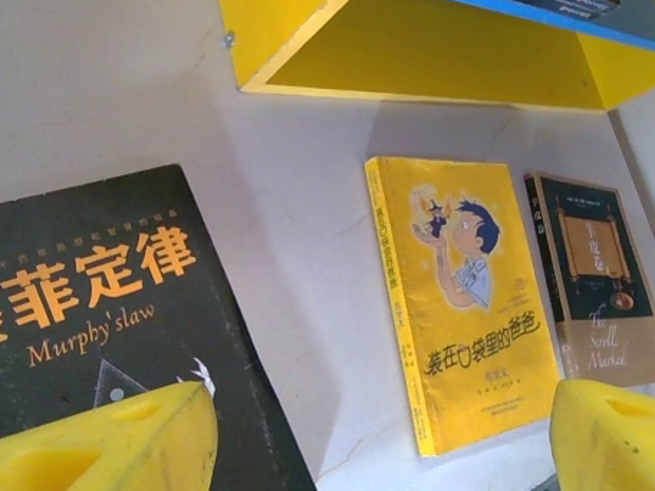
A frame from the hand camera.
Measure the yellow book at pixel <480, 371> for me, longest side.
Answer:
Approximately 0.207 meters.
What's farther from the viewpoint: the dark book at pixel <72, 300> or the yellow book at pixel <480, 371>?
Answer:
The yellow book.
